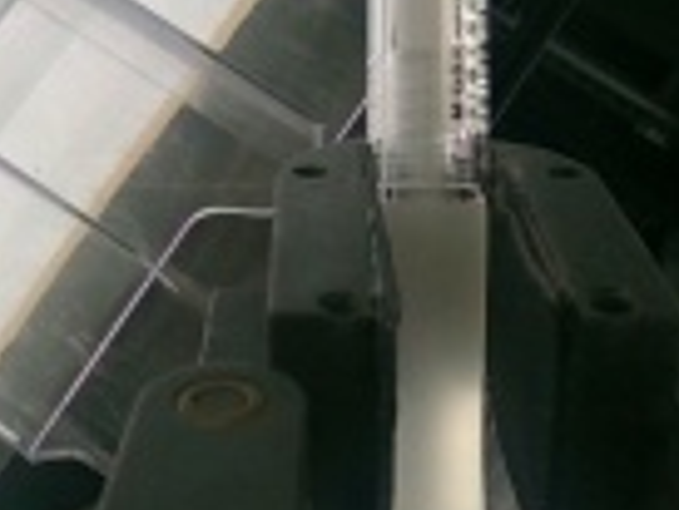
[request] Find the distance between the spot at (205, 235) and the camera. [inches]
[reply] 8.2 in
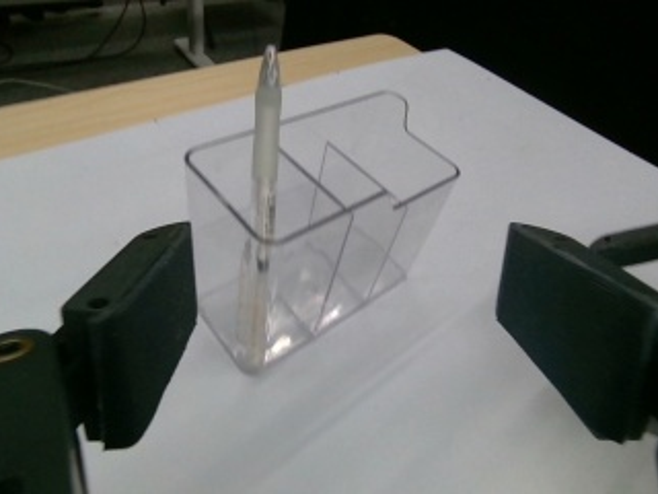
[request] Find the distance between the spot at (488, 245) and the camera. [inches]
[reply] 13.0 in
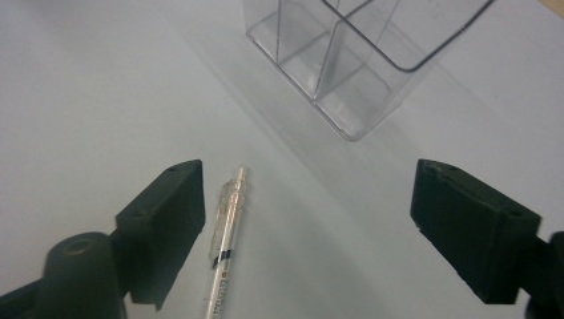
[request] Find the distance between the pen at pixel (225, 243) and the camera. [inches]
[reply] 7.2 in
